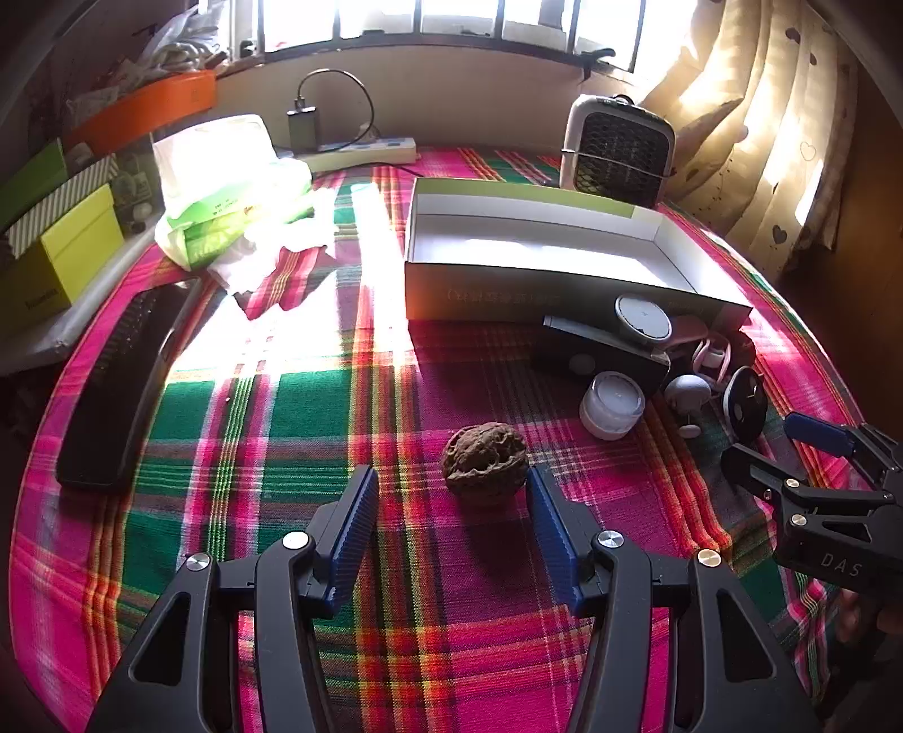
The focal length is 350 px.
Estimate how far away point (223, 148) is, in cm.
19.1
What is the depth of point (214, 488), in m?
0.116
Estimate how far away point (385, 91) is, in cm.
42.8
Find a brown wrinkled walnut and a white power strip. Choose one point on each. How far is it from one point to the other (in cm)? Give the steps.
Brown wrinkled walnut: at (484, 459), depth ≈ 11.2 cm
White power strip: at (387, 149), depth ≈ 37.1 cm
Difference in the image plane ≈ 34.2 cm
Depth difference = 37.1 − 11.2 = 25.9 cm
Total distance = √(difference in the image plane² + depth difference²) = √(34.2² + 25.9²) = 42.9 cm
